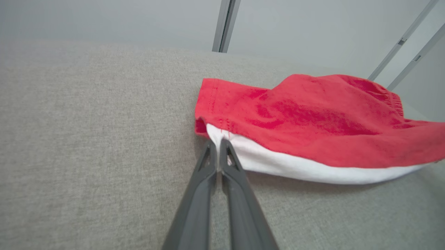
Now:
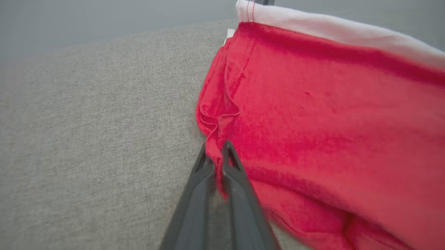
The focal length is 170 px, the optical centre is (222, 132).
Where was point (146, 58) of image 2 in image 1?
[145, 54]
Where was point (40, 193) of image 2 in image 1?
[83, 85]
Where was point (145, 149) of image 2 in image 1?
[140, 81]
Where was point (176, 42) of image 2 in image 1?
[163, 52]
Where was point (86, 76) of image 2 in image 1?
[110, 54]
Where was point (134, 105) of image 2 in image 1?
[136, 67]
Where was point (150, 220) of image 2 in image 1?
[138, 99]
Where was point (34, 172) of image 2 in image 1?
[80, 79]
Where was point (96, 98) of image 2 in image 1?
[116, 62]
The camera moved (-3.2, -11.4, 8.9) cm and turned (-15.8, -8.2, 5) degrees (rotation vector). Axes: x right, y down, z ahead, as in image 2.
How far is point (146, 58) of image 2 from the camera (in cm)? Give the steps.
In image 1: (145, 54)
Lens distortion: small
Without the rotation = (145, 54) rotated by (15.8, 8.2, -5) degrees = (153, 2)
Disparity in y = 2 - 58 = -56 px
Pixels from centre = 2 - 132 = -130 px
Depth = (focal length * move down - pixels from centre * move ahead) / disparity = (170 * (-11.4) - (-130) * 8.9) / (-56) = (-1938 - (-1157)) / (-56) = -781 / (-56) = 13.9 cm
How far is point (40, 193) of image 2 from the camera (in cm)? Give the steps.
In image 1: (83, 85)
Lens distortion: too large to triangulate
Depth by eye ≈ 8.0 cm
